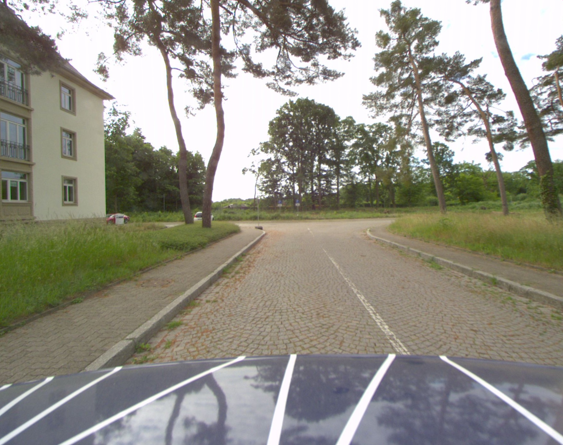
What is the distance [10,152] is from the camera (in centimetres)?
1802

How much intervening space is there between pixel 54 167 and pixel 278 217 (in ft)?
81.9

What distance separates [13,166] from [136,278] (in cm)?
1777

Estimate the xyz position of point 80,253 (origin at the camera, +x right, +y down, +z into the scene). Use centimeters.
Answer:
(-433, 66, 659)

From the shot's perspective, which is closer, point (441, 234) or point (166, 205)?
point (441, 234)

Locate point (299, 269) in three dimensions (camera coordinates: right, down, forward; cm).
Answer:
(54, 133, 828)

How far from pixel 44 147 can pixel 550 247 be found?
26.9 meters

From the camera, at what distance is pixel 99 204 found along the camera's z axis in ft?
85.3

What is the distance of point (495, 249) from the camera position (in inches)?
330

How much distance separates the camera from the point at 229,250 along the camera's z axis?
1187 cm

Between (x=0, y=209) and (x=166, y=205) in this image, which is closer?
(x=0, y=209)

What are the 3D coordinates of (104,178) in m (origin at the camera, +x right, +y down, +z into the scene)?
(-15.63, -3.97, 26.55)

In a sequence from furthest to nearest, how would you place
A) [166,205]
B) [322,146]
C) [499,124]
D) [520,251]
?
[166,205] > [322,146] > [499,124] > [520,251]

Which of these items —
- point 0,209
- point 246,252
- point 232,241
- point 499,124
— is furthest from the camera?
point 499,124

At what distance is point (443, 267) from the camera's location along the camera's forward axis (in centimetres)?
789

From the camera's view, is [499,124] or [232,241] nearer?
[232,241]

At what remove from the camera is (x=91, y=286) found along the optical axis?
223 inches

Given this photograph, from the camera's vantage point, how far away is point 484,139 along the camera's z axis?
27.6m

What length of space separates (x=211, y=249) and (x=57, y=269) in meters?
6.85

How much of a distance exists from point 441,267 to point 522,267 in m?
1.81

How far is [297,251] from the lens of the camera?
11.7 meters

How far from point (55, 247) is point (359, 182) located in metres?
75.2

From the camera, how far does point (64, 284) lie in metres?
5.50
